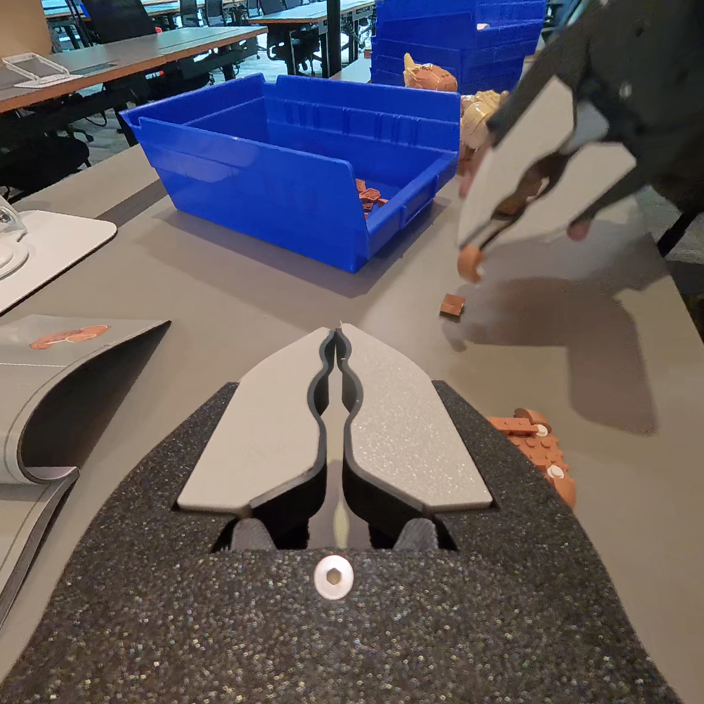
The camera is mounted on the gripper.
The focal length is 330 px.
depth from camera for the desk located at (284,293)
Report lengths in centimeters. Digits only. 29.9
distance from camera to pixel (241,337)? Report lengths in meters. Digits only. 0.263
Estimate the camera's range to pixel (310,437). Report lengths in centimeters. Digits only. 7.7
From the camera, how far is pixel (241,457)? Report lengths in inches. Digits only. 2.8
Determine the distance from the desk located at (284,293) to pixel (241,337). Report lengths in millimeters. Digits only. 62
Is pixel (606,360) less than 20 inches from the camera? yes
